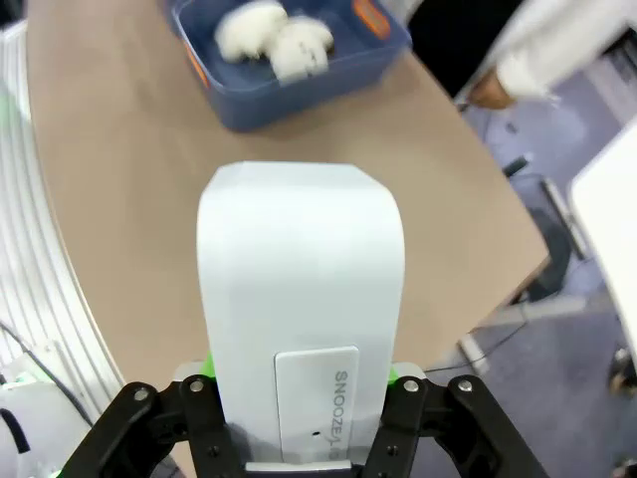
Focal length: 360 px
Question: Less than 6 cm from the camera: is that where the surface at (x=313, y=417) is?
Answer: no

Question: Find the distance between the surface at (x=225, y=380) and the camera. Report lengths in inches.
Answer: 3.3 in

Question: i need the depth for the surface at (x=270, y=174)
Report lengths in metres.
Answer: 0.092 m

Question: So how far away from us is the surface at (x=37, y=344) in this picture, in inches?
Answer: 17.4 in

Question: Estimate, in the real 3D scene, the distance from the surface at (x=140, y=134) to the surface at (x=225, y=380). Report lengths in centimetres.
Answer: 43.7 cm

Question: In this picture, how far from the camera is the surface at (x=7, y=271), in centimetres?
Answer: 45.8 cm

